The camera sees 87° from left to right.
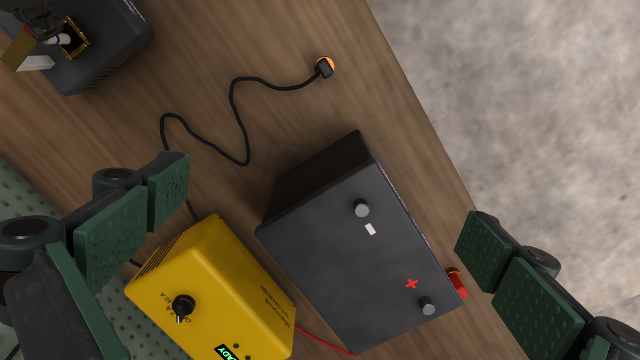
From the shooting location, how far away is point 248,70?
0.531 meters

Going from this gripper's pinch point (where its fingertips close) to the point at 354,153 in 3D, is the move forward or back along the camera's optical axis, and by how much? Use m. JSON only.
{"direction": "forward", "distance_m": 0.289}

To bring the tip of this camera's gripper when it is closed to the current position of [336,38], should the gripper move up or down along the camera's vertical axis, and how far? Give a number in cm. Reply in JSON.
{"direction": "up", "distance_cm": 22.6}

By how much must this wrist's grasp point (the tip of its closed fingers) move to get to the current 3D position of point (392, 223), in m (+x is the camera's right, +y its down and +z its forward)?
(0.084, 0.041, 0.244)

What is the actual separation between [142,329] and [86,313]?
691mm

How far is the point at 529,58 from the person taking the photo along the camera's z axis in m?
1.352

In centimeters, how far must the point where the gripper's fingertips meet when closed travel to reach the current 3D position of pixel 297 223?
25.0

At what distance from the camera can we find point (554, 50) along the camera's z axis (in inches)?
52.81

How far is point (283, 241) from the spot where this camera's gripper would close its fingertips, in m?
0.267

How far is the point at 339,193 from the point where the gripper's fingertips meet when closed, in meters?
0.231

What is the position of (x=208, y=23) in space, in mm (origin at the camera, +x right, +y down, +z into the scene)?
(-166, -233, 507)

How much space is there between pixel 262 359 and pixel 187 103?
17.50 inches

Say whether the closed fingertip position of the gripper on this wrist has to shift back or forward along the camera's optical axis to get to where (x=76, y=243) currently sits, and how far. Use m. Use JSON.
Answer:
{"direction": "back", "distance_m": 0.077}

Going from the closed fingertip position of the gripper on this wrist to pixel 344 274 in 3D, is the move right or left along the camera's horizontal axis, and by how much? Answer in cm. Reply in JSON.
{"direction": "right", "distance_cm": 2.7}

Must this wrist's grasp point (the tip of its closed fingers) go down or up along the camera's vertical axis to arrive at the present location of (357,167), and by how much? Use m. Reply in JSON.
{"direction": "up", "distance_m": 0.027}

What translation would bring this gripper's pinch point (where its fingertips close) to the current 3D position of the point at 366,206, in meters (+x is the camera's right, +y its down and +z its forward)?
(0.048, 0.018, 0.216)

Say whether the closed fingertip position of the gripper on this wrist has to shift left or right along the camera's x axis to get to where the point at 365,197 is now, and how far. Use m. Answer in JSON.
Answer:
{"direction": "right", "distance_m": 0.049}

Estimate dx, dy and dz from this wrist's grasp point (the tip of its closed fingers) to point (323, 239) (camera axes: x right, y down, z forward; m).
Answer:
(0.000, 0.062, 0.253)

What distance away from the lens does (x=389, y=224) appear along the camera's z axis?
0.415 m

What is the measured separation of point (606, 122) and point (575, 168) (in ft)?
0.722
